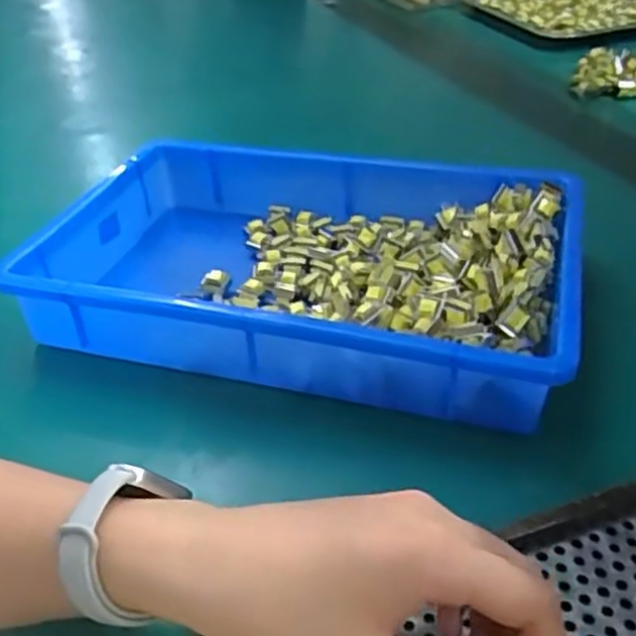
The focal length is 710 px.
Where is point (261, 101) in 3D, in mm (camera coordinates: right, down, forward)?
(-132, -500, 1649)

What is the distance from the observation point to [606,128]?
803mm

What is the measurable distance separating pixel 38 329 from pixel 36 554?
22.9 centimetres

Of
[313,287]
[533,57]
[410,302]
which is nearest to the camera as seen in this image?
[410,302]

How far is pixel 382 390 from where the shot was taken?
1.390ft

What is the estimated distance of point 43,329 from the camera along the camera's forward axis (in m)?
0.48

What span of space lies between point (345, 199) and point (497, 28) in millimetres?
640

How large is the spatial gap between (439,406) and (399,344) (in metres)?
0.06

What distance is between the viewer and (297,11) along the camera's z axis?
136.7cm

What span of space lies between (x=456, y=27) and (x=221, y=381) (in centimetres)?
89.2

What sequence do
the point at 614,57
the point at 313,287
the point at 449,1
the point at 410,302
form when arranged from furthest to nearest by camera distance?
the point at 449,1
the point at 614,57
the point at 313,287
the point at 410,302

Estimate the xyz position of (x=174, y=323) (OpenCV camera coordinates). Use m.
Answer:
(-0.088, 0.003, 0.434)

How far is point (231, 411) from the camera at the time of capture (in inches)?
17.64

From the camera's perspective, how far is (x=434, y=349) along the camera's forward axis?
0.38 metres

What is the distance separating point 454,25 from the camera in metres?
1.15

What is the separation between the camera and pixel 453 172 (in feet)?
1.83

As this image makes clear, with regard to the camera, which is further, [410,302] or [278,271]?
[278,271]

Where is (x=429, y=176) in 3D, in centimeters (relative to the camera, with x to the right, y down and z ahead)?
(8.7, -11.1, 56.6)

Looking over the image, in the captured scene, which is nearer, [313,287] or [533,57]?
[313,287]

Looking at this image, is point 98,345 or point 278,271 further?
point 278,271

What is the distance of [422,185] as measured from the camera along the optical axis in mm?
570

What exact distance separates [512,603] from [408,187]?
1.285ft

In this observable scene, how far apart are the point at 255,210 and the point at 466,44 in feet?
1.96
